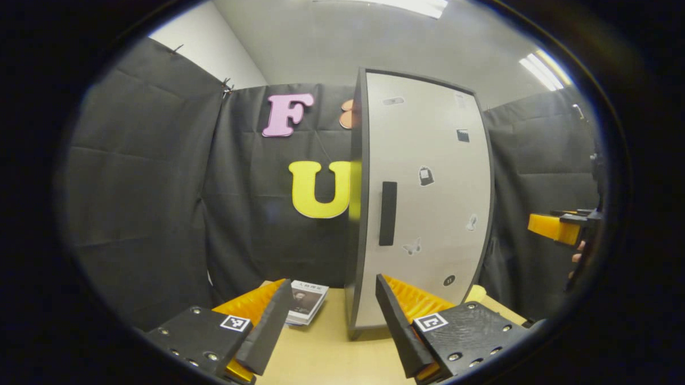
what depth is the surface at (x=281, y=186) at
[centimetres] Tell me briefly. Maybe 92.7 centimetres.
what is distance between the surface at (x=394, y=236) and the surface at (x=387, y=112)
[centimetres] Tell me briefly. Around 33.2 centimetres.
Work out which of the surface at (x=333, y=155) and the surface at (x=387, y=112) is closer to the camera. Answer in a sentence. It's the surface at (x=387, y=112).
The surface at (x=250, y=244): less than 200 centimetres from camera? Yes
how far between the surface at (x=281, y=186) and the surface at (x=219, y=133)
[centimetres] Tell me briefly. roughly 53.8 centimetres
